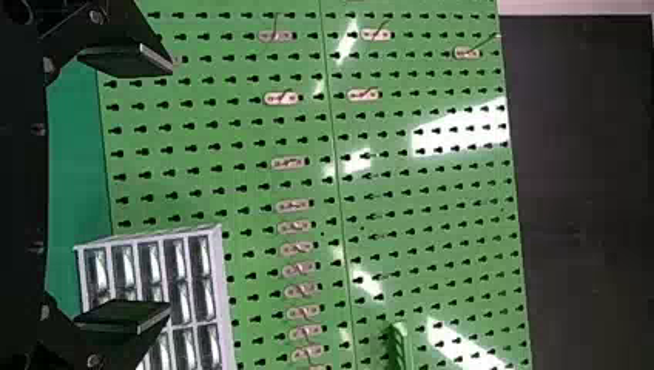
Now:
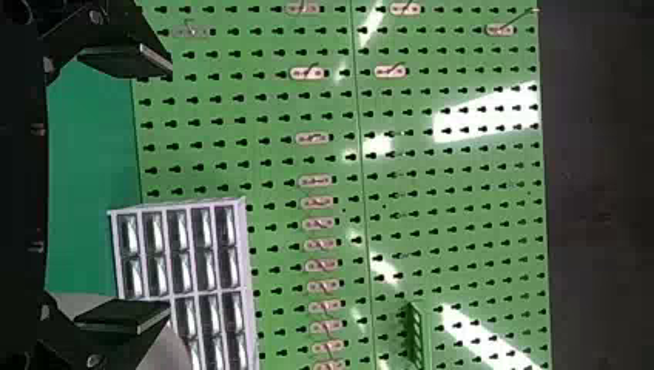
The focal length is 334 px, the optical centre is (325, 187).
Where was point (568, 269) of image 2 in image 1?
[544, 281]
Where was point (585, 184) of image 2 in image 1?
[555, 198]
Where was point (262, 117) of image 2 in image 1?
[237, 143]
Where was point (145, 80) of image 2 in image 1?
[117, 107]
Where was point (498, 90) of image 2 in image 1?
[468, 110]
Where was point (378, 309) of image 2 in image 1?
[360, 332]
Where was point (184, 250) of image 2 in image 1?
[156, 283]
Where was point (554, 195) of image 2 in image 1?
[524, 210]
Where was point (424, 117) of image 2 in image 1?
[399, 139]
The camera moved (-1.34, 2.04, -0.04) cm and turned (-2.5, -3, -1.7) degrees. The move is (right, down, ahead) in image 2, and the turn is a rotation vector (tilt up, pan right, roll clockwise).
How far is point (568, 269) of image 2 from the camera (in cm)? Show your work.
Same point in image 1: (544, 281)
Lens distortion: small
With the camera's turn undone = (544, 281) rotated by (2.5, 3, 1.7) degrees = (564, 275)
Shift in y = 275 - 269 = 6 px, too small to triangulate
Estimated depth ~ 97.6 cm
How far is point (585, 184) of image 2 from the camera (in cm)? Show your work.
Same point in image 1: (555, 198)
Lens distortion: small
With the camera's turn undone = (555, 198) rotated by (2.5, 3, 1.7) degrees = (581, 191)
Shift in y = 191 - 184 = 7 px, too small to triangulate
Estimated depth ~ 97.0 cm
